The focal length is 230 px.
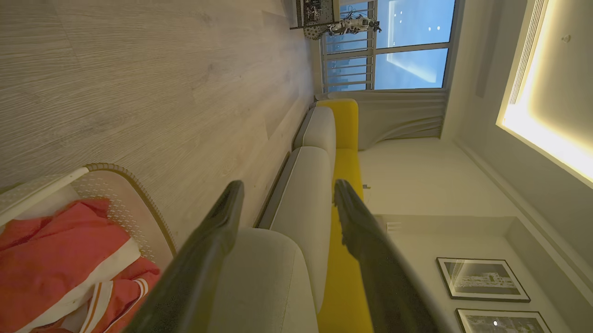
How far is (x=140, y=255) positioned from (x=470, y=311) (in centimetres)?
244.0

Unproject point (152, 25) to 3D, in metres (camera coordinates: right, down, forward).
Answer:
(-0.375, -0.355, 0.585)

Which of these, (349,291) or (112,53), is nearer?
(112,53)

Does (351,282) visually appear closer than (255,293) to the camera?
No

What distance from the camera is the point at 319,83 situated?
12.158 ft

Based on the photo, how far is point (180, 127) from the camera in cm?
69.0

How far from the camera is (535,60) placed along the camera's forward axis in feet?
8.017

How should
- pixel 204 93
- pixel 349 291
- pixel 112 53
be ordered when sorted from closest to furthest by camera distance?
pixel 112 53
pixel 204 93
pixel 349 291

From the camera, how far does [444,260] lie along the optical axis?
217.0 centimetres

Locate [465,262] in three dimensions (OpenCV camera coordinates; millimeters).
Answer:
(1668, 1012, 2121)

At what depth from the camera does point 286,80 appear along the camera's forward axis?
6.466 feet

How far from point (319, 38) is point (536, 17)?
2.504 m

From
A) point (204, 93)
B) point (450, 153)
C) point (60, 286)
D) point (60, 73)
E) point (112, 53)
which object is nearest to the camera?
point (60, 286)

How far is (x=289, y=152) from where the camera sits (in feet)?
6.604

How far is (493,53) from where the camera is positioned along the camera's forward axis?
296.4 centimetres

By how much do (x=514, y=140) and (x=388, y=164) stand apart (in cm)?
145.7

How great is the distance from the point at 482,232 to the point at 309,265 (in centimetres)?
240.6

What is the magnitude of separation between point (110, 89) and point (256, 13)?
1111 mm

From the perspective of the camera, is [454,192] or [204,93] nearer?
[204,93]

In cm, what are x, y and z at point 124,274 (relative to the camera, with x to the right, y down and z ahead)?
(-28.5, 19.6, 36.9)

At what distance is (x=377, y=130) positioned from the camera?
376.3cm

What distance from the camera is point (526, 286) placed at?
185.5 cm

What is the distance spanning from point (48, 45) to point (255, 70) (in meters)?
1.012
